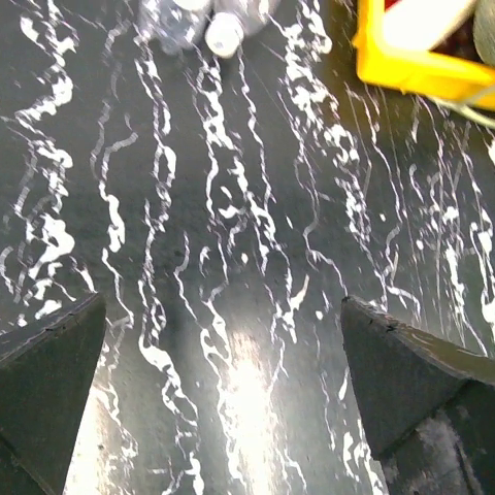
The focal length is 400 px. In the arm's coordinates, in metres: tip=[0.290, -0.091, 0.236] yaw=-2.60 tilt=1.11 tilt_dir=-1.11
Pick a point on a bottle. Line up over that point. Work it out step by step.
Bottle: at (170, 21)
Going straight down, the gripper lands at: (183, 328)
Offset right in the image ≈ -0.027 m
Offset up in the image ≈ 0.283 m
Image right, in the arm's axes = (cos(yaw), sin(yaw)) = (cos(-2.60), sin(-2.60)) = (-0.857, -0.516)
Image up, in the arm's axes = (-sin(yaw), cos(yaw)) = (0.516, -0.857)
Move = offset right × image right + offset up × image up = -0.027 × (-0.857, -0.516) + 0.283 × (0.516, -0.857) = (0.169, -0.229) m
New position = tip + move = (0.290, -0.091) + (0.169, -0.229) = (0.459, -0.320) m
Length of the move = √(0.169² + (-0.229)²) = 0.285 m
Lined up before moving (within 0.02 m)? 0.285 ≥ 0.02, so no
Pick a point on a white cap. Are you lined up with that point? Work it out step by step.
White cap: at (223, 36)
Going straight down, the gripper lands at: (183, 328)
Offset right in the image ≈ 0.024 m
Offset up in the image ≈ 0.275 m
Image right, in the arm's axes = (cos(yaw), sin(yaw)) = (cos(-2.60), sin(-2.60)) = (-0.857, -0.516)
Image up, in the arm's axes = (-sin(yaw), cos(yaw)) = (0.516, -0.857)
Move = offset right × image right + offset up × image up = 0.024 × (-0.857, -0.516) + 0.275 × (0.516, -0.857) = (0.121, -0.248) m
New position = tip + move = (0.290, -0.091) + (0.121, -0.248) = (0.411, -0.339) m
Length of the move = √(0.121² + (-0.248)²) = 0.276 m
Lined up (within 0.02 m)? 0.276 ≥ 0.02, so no
